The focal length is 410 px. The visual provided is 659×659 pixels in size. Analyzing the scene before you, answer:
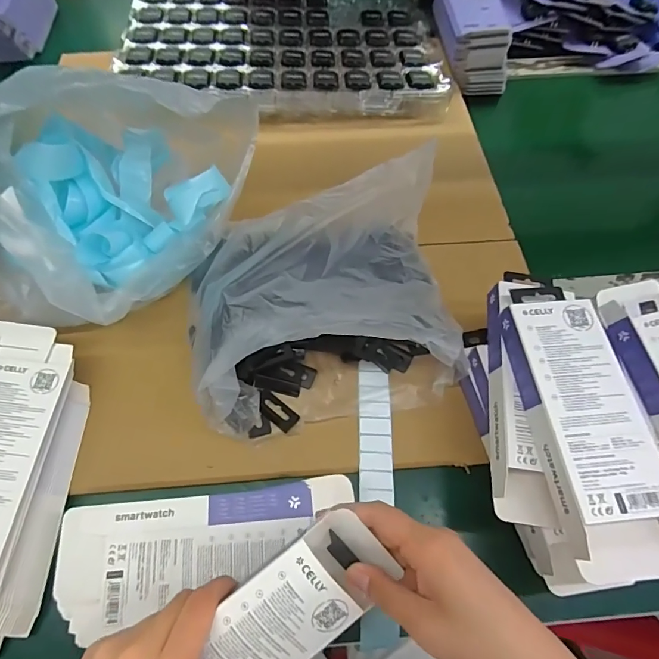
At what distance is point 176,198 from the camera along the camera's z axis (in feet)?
1.26

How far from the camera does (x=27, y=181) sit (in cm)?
37.4

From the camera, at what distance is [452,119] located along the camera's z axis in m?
0.63

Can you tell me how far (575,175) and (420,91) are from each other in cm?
80.8

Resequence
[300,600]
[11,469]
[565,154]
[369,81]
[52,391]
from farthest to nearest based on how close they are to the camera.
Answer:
[565,154] → [369,81] → [52,391] → [11,469] → [300,600]

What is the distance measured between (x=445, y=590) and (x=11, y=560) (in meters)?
0.34

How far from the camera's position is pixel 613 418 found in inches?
12.19

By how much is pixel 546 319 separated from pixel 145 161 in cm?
42.3

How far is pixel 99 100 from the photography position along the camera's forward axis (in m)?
0.50

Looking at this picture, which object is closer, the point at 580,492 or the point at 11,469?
the point at 580,492

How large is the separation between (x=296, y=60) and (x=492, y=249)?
415 mm

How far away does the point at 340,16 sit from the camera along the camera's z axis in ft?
2.36

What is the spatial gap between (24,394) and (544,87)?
1.42 metres

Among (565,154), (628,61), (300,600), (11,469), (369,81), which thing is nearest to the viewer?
(300,600)

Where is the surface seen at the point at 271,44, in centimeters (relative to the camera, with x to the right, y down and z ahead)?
(-9.3, -44.6, 65.6)

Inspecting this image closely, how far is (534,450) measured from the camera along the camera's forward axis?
0.32 m

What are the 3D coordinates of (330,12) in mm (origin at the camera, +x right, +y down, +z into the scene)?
(-1, -542, 725)

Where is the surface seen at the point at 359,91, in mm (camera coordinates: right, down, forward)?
(42, -341, 605)

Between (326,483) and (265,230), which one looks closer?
(326,483)

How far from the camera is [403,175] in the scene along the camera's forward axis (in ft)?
1.36

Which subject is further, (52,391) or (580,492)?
(52,391)

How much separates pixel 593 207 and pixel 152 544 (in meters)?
1.31

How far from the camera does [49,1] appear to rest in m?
0.73
